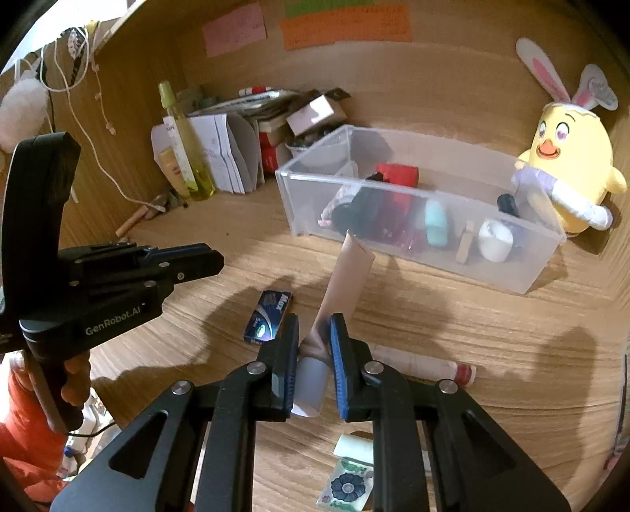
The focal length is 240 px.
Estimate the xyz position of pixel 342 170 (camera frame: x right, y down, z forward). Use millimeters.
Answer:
(45, -126, 320)

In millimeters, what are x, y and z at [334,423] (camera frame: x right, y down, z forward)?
(16, 102, 129)

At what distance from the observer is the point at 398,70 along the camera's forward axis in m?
0.268

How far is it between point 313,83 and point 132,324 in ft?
1.393

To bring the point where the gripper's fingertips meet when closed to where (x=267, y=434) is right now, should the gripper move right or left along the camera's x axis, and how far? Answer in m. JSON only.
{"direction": "left", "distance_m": 0.029}

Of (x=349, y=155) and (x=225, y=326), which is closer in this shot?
(x=225, y=326)

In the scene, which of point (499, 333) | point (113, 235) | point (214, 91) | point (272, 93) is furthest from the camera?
point (214, 91)

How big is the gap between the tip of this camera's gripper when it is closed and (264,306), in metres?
0.078

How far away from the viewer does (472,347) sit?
0.473 ft

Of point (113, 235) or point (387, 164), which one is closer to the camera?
point (387, 164)

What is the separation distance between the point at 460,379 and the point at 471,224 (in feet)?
0.364

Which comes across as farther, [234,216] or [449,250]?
[234,216]

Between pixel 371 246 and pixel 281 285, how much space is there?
0.305ft

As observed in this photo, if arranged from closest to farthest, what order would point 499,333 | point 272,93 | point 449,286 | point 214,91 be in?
point 499,333 → point 449,286 → point 272,93 → point 214,91

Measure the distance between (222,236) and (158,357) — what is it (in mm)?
167

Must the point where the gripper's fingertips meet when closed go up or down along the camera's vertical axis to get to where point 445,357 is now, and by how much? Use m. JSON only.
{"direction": "down", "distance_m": 0.032}

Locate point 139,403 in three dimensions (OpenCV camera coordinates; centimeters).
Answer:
(-14.8, 12.2, 14.5)

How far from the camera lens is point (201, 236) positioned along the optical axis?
30.3 cm

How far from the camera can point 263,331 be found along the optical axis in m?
0.180

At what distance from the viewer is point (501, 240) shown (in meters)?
0.143

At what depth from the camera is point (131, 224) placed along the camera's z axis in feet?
1.221

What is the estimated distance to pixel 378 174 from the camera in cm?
26.6

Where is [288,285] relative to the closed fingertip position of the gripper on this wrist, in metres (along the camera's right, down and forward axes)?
(-0.021, -0.015, 0.090)

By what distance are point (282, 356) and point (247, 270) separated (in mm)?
168

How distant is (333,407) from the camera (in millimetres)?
137

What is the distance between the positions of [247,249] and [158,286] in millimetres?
154

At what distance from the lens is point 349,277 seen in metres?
0.158
